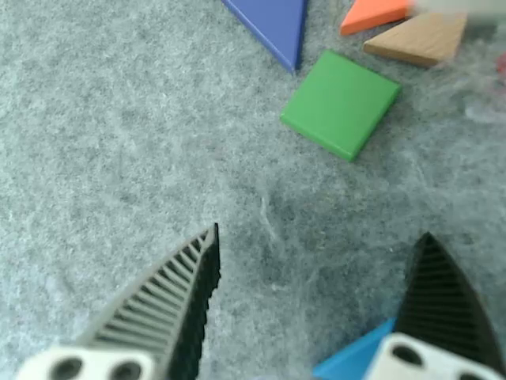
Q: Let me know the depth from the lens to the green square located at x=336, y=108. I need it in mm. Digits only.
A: 143
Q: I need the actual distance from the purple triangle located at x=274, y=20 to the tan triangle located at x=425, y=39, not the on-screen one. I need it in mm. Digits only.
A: 63
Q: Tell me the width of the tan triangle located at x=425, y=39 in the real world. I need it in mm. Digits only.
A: 18
